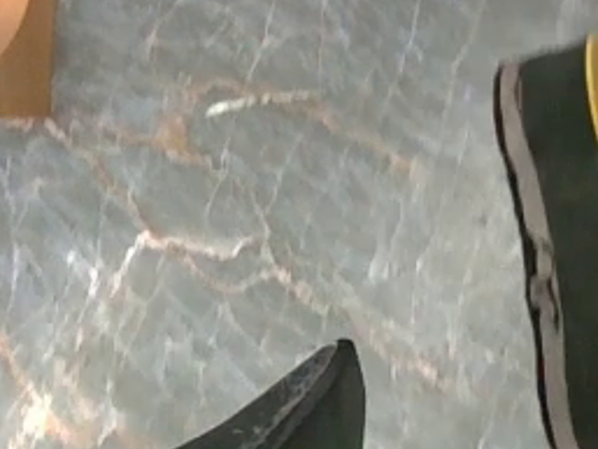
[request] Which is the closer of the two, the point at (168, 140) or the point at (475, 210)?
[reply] the point at (475, 210)
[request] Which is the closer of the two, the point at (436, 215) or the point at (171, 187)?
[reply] the point at (436, 215)
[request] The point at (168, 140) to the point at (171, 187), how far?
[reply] 1 cm
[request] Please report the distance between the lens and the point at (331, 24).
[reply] 23 cm
